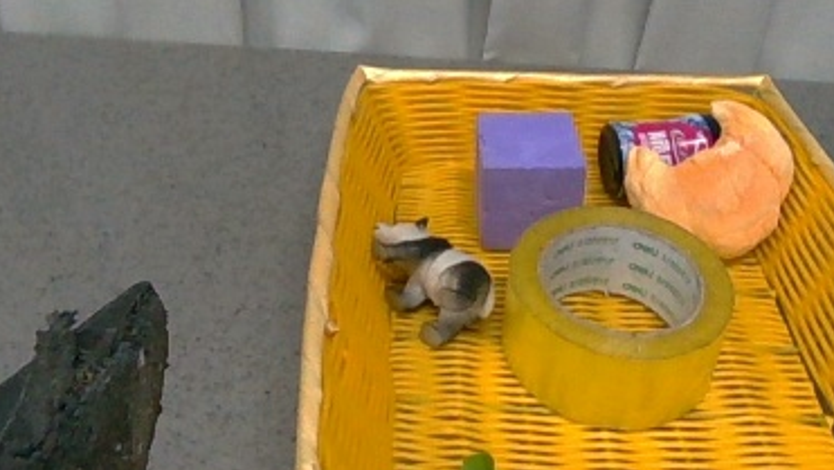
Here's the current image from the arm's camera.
Input: As seen from the camera, a string stretched from the gripper to the tape would run in which direction, right or left?
Output: right
Input: Compared with the right side of the image, does the left side show less or more of the tape?
Output: less
